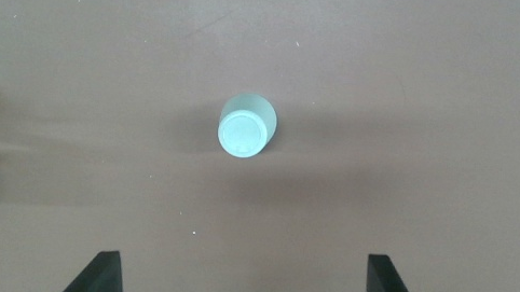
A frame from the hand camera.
The sideways and vertical offset from the gripper's axis to the light blue cup at (248, 115) is 1.8 centimetres left and 2.0 centimetres up.
The forward offset of the light blue cup at (248, 115) from the gripper's fingertips along the gripper's axis is 31.2 centimetres.
